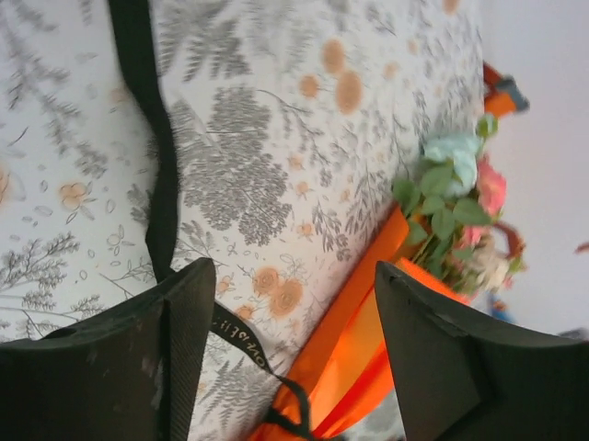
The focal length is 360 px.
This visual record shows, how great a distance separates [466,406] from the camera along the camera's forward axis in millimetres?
67

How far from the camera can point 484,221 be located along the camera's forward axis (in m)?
0.466

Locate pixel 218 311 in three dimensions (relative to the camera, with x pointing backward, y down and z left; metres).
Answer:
(-0.328, 0.083, 0.066)

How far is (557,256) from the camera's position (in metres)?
0.711

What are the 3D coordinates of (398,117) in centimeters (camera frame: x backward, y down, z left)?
(-42.4, -12.3, -12.7)

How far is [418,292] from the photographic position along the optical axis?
0.103 metres

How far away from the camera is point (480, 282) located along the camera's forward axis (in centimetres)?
55.4

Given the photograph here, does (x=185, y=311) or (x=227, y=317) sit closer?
(x=185, y=311)

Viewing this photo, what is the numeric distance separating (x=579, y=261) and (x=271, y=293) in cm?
65.5

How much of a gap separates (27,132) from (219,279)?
17.8 cm

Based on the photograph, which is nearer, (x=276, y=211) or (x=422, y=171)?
(x=276, y=211)

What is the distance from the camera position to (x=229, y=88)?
10.59 inches

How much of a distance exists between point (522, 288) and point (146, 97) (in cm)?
91.8

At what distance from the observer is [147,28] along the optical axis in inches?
8.66

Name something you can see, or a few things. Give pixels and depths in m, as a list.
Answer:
- ribbon (166, 184): 0.258 m
- paper (368, 340): 0.446 m

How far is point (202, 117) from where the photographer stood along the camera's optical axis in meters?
0.261

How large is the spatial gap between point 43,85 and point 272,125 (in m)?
0.164
